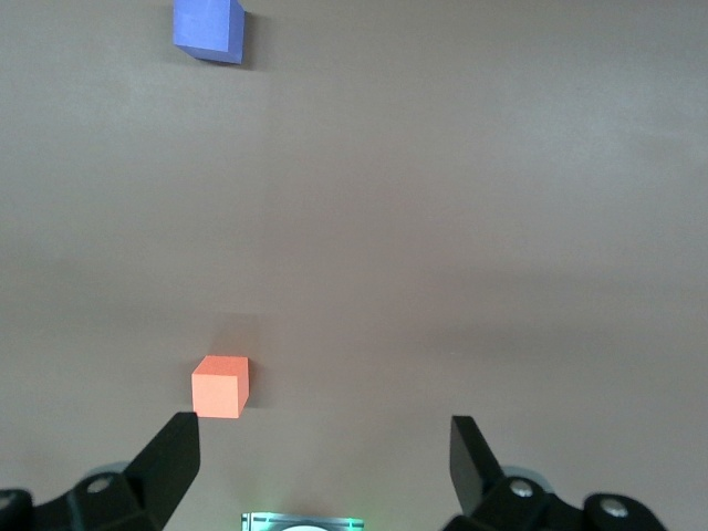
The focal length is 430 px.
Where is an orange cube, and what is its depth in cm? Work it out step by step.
Location: (219, 378)
Opposite edges: (220, 356), (220, 417)
Size in pixels = 417 − 356 = 61 px
Real size ≈ 8.2 cm
Depth = focal length × real size / size in pixels = 430 × 8.2 / 61 = 57.8 cm
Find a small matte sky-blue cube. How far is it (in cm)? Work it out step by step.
Location: (207, 32)
Opposite edges: (174, 30), (244, 32)
Size in pixels = √((244 − 174)² + (32 − 30)²) = 70 px
Real size ≈ 7.9 cm
Depth = focal length × real size / size in pixels = 430 × 7.9 / 70 = 48.5 cm
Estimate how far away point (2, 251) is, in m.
0.572
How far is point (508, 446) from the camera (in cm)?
66.2
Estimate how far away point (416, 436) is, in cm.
65.5
